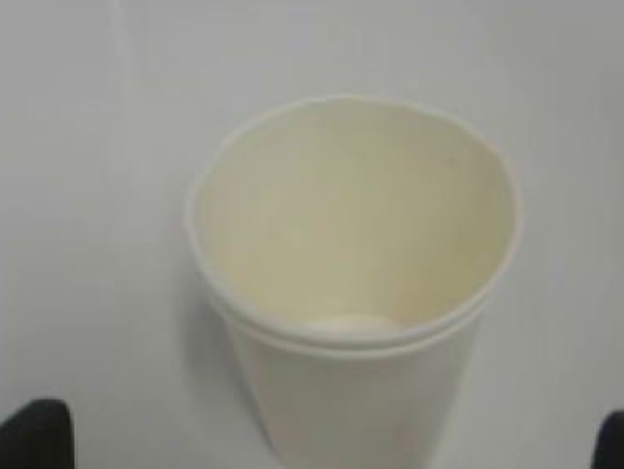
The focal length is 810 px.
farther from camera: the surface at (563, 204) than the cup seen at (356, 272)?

Yes.

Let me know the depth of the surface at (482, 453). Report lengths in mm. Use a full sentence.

In camera coordinates, the surface at (482, 453) has a depth of 219 mm.

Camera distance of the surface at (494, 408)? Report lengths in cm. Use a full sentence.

The range from the camera to the surface at (494, 408) is 22.8 cm.

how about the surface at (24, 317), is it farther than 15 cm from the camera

Yes.

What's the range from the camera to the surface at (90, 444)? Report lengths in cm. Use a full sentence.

Along the camera's viewing axis, the surface at (90, 444) is 22.6 cm out.

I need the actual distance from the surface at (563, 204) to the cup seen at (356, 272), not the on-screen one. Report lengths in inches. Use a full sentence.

The vector from the surface at (563, 204) to the cup seen at (356, 272) has a length of 3.5 in.

